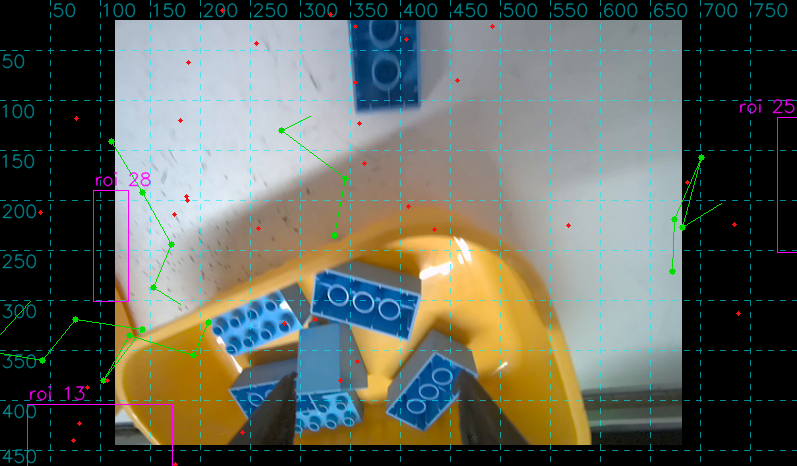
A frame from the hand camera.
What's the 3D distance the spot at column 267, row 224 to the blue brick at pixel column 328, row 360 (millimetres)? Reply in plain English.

Approximately 93 mm.

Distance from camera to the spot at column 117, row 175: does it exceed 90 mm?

yes

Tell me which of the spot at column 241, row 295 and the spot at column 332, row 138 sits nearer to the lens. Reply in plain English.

The spot at column 241, row 295.

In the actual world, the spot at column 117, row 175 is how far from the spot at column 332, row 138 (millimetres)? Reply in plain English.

About 157 mm.

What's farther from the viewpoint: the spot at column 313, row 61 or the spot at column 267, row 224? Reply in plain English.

It's the spot at column 267, row 224.

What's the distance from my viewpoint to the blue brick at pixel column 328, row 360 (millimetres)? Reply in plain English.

Its depth is about 170 mm.

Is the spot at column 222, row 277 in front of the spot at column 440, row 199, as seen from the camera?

no

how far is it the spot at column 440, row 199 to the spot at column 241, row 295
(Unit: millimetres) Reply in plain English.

I'd say 114 mm.

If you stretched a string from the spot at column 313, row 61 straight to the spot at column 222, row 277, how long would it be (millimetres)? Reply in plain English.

It comes to 154 mm.

